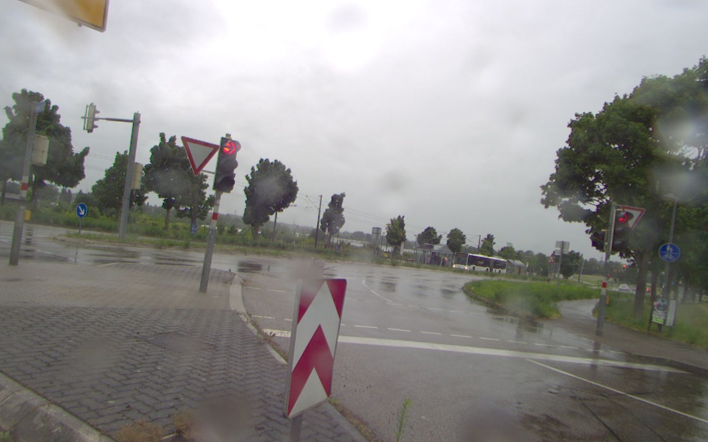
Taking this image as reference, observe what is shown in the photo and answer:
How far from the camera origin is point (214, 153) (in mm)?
10172

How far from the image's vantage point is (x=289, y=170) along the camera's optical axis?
170ft

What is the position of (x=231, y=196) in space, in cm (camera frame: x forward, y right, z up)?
(1029, -269, 51)

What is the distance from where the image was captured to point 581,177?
19050 mm

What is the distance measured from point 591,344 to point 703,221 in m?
17.1

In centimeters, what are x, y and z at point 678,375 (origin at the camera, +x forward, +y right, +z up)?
(941, 642, -295)

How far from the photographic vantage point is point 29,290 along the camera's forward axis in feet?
24.8

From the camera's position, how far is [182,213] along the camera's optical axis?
59.8 meters

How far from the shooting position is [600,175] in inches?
763

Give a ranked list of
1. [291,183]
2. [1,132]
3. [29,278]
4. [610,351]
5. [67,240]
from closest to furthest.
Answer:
1. [29,278]
2. [610,351]
3. [67,240]
4. [1,132]
5. [291,183]

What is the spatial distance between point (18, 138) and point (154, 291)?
3404 cm

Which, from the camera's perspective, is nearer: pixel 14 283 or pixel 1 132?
pixel 14 283

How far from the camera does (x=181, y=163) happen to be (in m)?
43.4

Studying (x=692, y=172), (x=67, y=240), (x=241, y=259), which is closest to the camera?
(x=692, y=172)

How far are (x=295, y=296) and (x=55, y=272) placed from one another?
543cm

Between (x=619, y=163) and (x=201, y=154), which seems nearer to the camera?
(x=201, y=154)

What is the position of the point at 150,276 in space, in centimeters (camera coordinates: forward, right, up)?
(1147, -501, -131)

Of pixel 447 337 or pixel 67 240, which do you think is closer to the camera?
pixel 447 337

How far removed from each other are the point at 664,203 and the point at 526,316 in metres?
7.70

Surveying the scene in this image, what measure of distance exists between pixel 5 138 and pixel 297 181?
2558 cm

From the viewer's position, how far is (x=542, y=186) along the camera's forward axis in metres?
21.6

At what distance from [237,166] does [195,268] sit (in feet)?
16.4

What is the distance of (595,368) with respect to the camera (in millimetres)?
8649
